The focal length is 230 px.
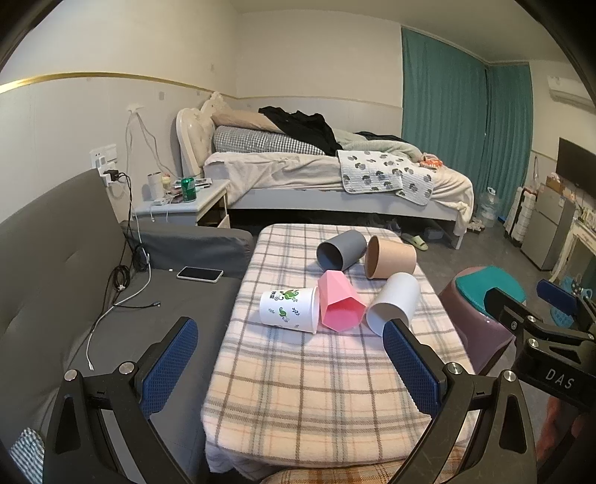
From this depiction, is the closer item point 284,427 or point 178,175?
point 284,427

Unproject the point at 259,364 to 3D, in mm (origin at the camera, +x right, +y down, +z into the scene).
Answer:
(-41, 152, 289)

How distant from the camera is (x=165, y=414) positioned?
13.97 inches

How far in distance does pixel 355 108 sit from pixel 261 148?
65.91 inches

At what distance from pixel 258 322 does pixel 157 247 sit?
62.6cm

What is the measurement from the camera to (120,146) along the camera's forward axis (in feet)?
2.506

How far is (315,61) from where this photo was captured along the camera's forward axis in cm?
201.5

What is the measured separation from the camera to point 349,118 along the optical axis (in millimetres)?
2370

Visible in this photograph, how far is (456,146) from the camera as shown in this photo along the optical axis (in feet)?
7.709

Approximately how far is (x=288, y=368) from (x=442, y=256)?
1656 mm

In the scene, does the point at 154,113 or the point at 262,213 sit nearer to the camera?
the point at 154,113

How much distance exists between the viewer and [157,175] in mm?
973

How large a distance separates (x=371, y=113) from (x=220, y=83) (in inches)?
70.25

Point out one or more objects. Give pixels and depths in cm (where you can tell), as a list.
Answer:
- plaid-covered table [298, 391]: 25.5 cm
- phone [200, 275]: 76.8 cm
- tan cup [391, 257]: 40.7 cm
- grey sofa [56, 261]
- pink faceted cup [341, 302]: 32.0 cm
- grey cup [341, 250]: 43.3 cm

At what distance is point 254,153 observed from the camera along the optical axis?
143.1 centimetres

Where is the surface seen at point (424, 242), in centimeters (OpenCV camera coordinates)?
(102.6, -9.5, 153.6)

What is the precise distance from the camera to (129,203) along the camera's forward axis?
91.1 centimetres

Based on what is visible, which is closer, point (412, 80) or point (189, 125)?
point (189, 125)
